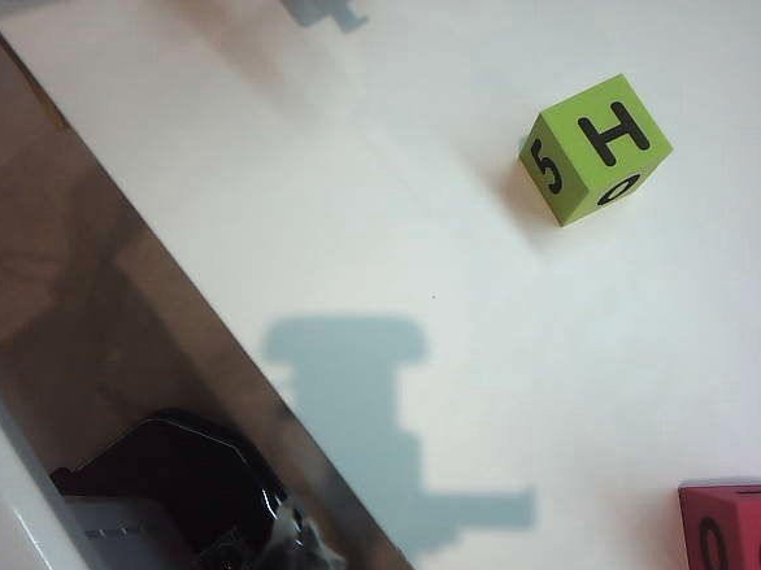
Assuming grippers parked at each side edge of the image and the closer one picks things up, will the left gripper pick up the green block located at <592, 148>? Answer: no
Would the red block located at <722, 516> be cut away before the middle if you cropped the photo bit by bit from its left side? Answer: no
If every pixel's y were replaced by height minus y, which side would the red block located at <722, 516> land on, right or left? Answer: right
